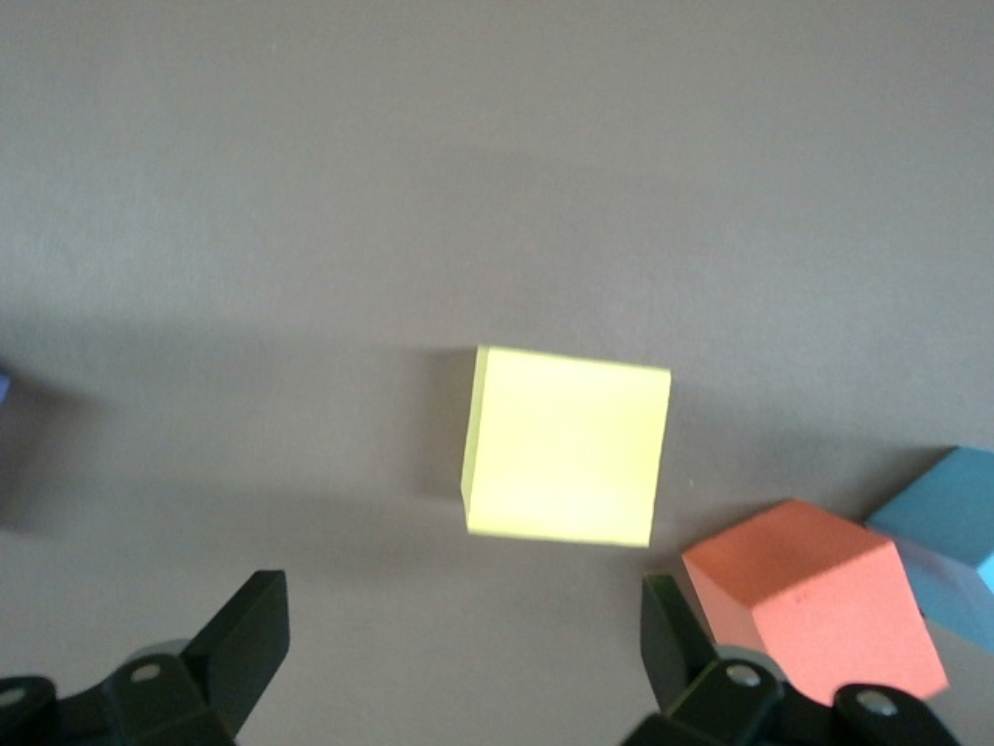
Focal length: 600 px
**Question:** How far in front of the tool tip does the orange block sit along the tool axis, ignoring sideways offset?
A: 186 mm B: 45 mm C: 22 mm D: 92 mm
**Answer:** B

